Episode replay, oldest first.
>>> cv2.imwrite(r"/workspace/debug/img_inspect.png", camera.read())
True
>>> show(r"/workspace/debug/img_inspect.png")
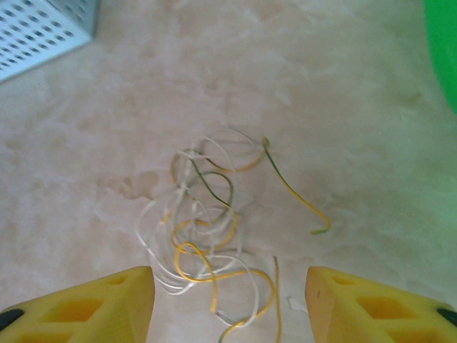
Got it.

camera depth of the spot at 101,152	28.4 centimetres
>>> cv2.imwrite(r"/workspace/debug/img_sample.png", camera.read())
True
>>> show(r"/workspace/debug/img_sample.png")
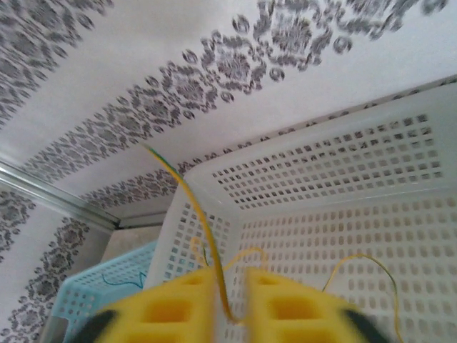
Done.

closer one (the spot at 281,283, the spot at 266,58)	The spot at 281,283
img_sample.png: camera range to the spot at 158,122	35.5 centimetres
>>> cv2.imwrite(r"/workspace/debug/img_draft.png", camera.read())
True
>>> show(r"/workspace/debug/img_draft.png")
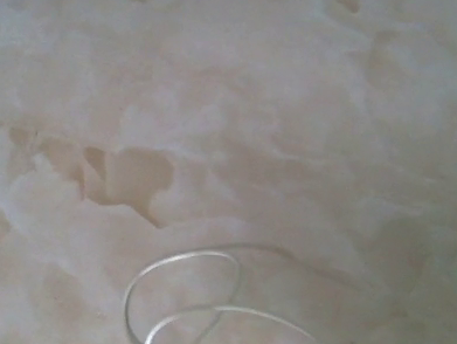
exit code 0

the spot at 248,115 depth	17.7 centimetres
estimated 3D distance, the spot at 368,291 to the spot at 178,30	12.6 centimetres
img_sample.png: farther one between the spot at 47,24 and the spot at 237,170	The spot at 237,170
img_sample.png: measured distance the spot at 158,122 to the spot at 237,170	11.7 centimetres
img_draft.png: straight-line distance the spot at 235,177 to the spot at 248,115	2.4 centimetres
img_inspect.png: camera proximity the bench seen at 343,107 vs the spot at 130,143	The bench seen at 343,107
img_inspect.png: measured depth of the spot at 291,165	20.2 centimetres
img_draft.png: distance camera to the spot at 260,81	17.9 centimetres
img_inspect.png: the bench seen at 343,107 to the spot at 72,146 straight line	27.3 centimetres
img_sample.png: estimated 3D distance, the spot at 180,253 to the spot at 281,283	29.7 centimetres
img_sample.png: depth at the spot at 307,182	33.6 centimetres
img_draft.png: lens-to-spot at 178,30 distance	19.3 centimetres
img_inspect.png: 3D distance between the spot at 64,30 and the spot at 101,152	16.1 centimetres
